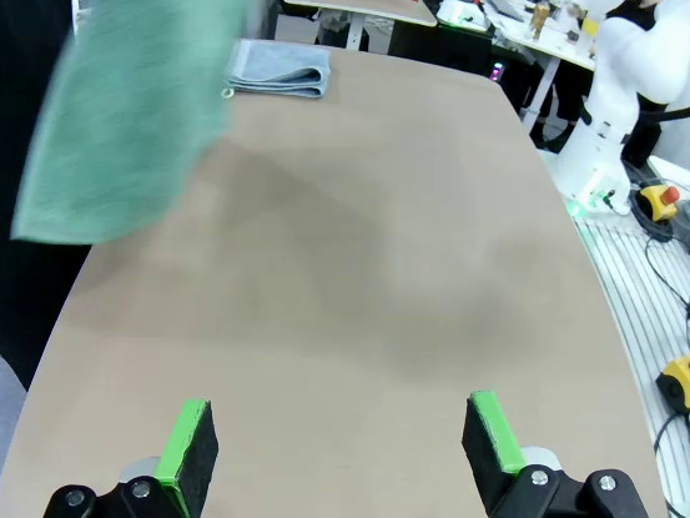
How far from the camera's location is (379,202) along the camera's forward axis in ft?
1.793

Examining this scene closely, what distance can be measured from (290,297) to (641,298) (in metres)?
0.691

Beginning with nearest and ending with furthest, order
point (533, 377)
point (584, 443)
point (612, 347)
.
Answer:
1. point (584, 443)
2. point (533, 377)
3. point (612, 347)

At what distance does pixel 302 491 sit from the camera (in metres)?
0.304

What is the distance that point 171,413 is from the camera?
0.327 meters

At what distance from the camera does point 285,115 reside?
65.8 centimetres

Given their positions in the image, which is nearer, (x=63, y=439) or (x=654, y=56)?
(x=63, y=439)

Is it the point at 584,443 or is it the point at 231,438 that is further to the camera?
the point at 584,443

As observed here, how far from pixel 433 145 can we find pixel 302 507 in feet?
1.772

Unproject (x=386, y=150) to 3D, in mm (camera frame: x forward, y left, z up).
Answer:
(633, -59, 155)

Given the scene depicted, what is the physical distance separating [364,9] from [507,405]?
159.4 cm

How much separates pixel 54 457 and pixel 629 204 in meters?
1.145

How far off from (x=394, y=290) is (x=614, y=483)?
368 mm

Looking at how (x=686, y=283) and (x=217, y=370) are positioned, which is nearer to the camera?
(x=217, y=370)

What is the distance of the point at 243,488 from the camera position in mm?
297

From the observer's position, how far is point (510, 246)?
1.754 feet

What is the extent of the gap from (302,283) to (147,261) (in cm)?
16.0

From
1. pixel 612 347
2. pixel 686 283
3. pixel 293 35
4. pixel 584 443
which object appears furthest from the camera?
pixel 293 35

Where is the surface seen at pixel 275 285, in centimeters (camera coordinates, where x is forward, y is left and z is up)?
(43.4, 6.7, -2.5)

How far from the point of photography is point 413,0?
176.9 cm

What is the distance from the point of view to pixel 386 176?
23.10 inches

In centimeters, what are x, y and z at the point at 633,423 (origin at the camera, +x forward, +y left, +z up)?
(38.1, -30.1, -16.6)

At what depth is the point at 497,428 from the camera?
4.50 inches
